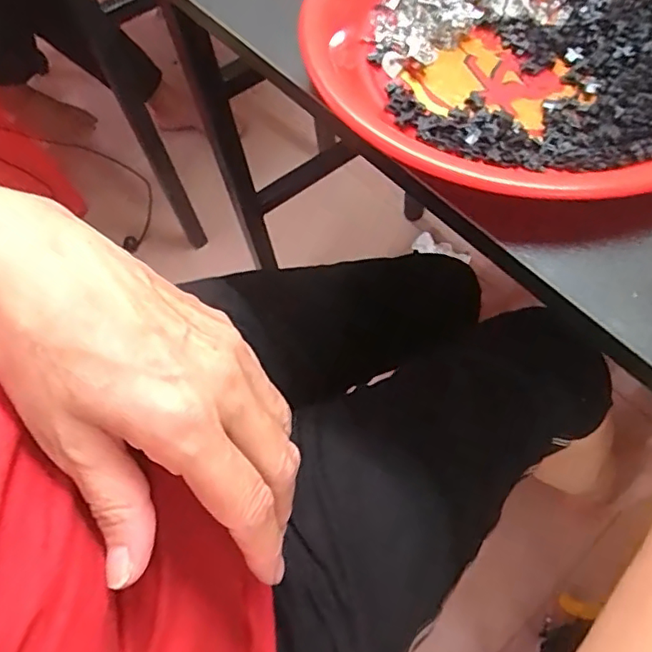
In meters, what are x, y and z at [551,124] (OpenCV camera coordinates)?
(0.110, -0.099, 0.265)

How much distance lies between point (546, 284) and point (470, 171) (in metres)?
0.058

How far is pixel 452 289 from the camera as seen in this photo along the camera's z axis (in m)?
0.562

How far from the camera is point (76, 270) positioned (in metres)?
0.201

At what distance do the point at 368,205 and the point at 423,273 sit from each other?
0.647 m

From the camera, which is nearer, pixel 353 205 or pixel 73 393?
pixel 73 393

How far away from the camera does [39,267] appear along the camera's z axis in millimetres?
197

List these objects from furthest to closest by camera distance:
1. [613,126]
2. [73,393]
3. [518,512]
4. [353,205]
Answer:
1. [353,205]
2. [518,512]
3. [613,126]
4. [73,393]

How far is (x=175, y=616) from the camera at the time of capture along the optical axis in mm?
243

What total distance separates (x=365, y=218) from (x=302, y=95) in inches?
35.89

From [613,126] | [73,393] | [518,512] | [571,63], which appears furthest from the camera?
[518,512]

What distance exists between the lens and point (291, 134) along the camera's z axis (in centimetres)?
129.3

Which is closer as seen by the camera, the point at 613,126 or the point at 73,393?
the point at 73,393

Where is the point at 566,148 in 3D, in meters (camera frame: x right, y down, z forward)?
(0.114, -0.084, 0.258)

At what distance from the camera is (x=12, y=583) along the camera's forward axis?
0.625 ft

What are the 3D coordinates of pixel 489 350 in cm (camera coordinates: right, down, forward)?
(15.5, 2.3, 52.7)

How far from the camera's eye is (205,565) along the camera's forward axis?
0.255m

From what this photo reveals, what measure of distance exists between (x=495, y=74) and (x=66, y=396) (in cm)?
25.0

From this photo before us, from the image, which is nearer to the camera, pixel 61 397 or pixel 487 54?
pixel 61 397

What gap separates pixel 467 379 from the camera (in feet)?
1.711

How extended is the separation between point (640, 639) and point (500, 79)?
0.831 ft

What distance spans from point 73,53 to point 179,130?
0.896 ft

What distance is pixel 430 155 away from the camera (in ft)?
0.792
